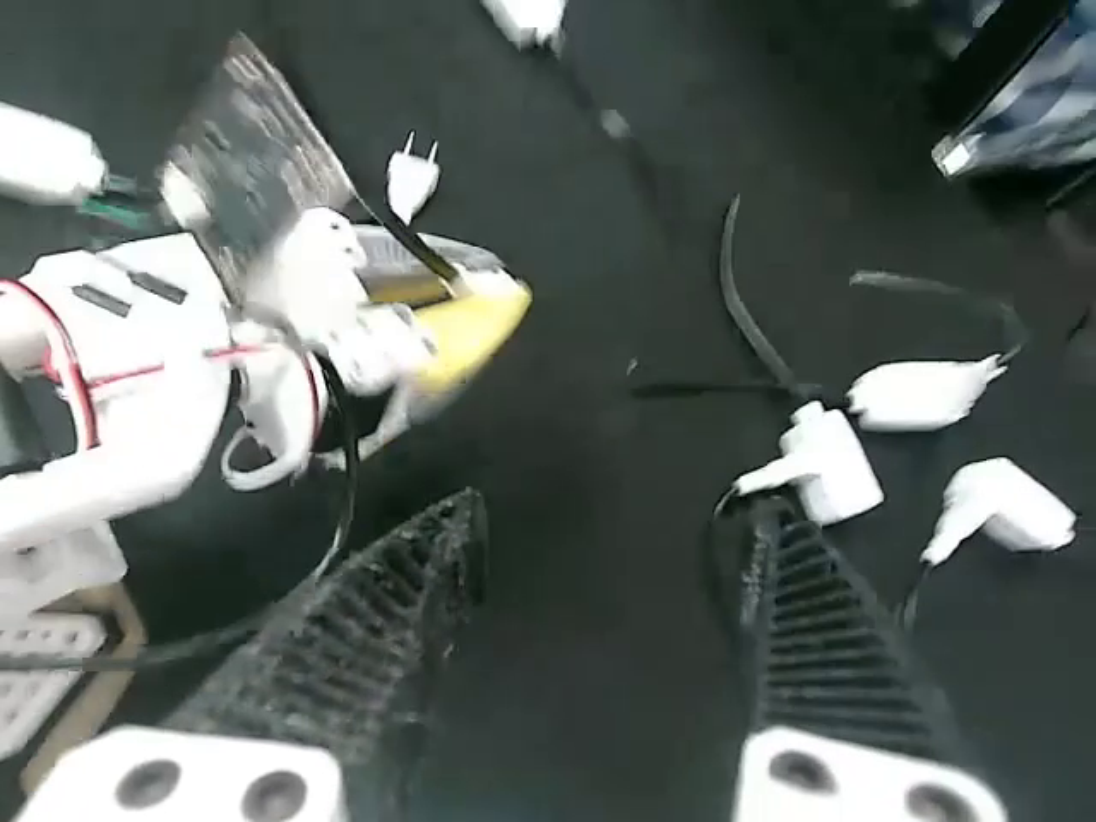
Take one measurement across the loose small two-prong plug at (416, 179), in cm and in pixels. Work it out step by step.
Real span ≈ 2.9 cm
Opposite edges: (389, 159), (434, 193)
Apparent span = sqrt((434 - 389)^2 + (193 - 159)^2) = 56 px
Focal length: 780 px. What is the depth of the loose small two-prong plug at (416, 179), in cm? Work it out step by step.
Depth = focal length * real span / apparent span = 780 * 2.9 / 56 = 40.4 cm
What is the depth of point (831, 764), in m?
0.074
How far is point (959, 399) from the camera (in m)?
0.422
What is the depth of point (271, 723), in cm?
8.1
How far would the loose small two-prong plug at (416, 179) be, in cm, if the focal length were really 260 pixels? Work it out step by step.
Depth = focal length * real span / apparent span = 260 * 2.9 / 56 = 13.5 cm
